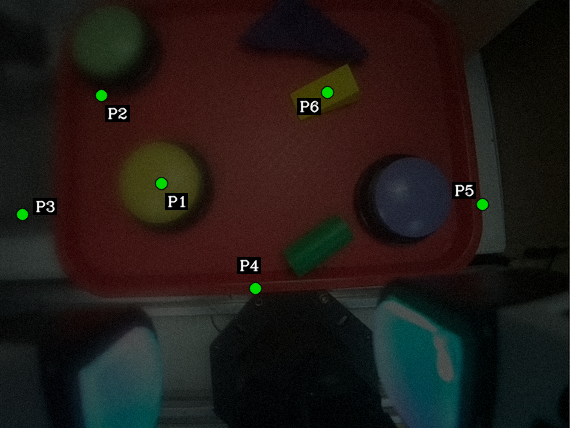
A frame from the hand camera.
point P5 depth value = 28.6 cm
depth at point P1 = 24.4 cm
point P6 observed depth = 26.9 cm
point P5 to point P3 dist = 47.3 cm
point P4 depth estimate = 26.4 cm
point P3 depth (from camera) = 28.7 cm
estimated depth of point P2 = 28.3 cm
